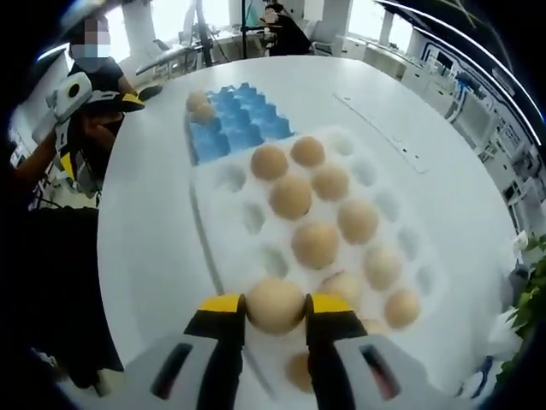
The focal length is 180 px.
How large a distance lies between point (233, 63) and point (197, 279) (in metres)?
0.754

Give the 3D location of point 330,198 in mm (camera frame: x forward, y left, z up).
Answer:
(183, -61, 7)

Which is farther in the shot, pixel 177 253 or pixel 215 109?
pixel 215 109

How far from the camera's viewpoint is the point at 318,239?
146 mm

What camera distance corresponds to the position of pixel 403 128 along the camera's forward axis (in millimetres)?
335

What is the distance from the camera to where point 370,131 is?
0.310 meters

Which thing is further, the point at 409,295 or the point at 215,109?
the point at 215,109

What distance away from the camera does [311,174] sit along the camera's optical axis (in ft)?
0.659

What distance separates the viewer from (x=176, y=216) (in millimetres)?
210

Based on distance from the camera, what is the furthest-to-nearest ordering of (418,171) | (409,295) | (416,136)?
(416,136)
(418,171)
(409,295)

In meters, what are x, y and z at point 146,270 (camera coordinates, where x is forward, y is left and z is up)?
(0.172, 0.157, -0.079)

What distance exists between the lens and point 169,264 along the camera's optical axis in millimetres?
178

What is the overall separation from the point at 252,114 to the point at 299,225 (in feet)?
0.667

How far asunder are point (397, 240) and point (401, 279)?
1.74 inches

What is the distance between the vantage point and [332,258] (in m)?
0.148

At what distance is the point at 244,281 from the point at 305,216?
3.35 inches

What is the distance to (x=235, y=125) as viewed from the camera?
0.261 m

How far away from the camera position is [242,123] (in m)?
0.264

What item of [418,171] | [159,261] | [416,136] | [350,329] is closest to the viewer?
[350,329]

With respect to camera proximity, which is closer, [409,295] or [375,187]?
[409,295]

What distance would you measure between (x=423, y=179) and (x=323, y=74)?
18.29 inches

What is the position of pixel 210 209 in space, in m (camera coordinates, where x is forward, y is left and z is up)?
(0.181, 0.065, -0.004)

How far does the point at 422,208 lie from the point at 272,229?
0.249 metres
